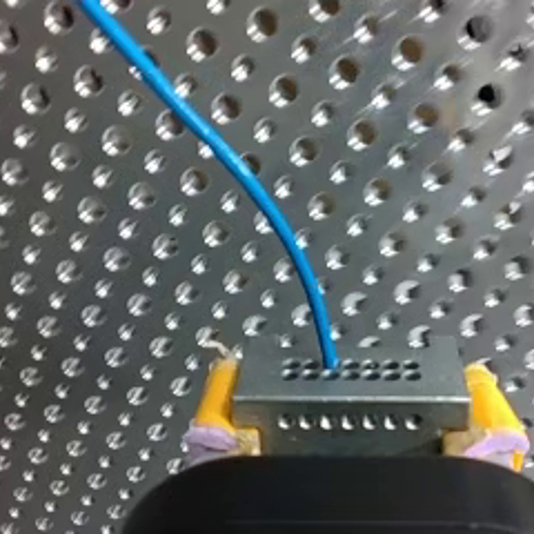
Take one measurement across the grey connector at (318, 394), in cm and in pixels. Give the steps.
Real size ≈ 4.0 cm
Edges: (234, 394), (468, 394)
Size in pixels = 468 - 234 = 234 px
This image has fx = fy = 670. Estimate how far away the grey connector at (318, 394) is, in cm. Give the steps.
Distance from the camera = focal length × real size / size in pixels = 670 × 4.0 / 234 = 11.5 cm
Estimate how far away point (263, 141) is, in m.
0.22
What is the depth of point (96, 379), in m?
0.27
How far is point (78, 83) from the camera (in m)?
0.21
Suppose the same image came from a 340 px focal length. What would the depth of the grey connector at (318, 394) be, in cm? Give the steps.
Distance from the camera = focal length × real size / size in pixels = 340 × 4.0 / 234 = 5.8 cm
